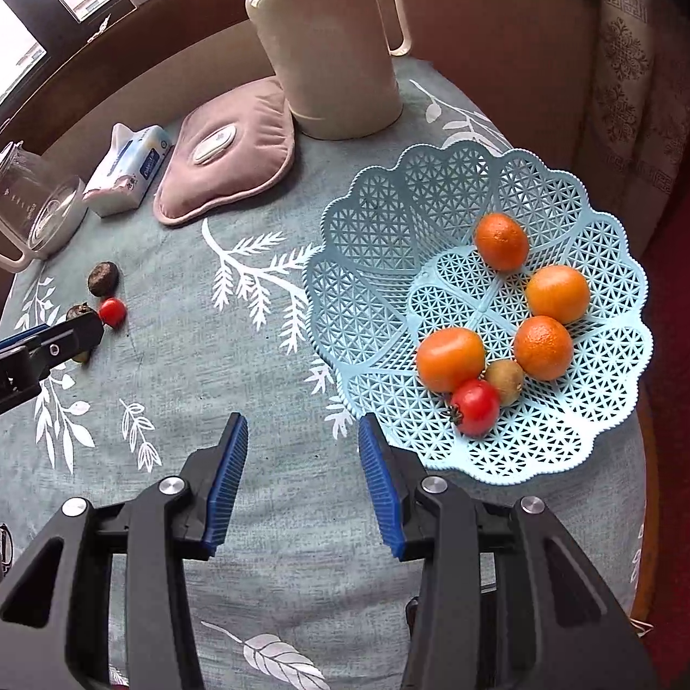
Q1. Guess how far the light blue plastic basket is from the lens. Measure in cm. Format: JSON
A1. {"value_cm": 22.4}

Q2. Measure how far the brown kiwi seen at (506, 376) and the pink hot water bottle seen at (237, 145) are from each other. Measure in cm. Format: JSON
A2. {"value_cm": 30.4}

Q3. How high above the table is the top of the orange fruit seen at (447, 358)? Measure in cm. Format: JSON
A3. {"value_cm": 3.5}

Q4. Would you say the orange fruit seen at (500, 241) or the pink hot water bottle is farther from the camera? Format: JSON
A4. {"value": "pink hot water bottle"}

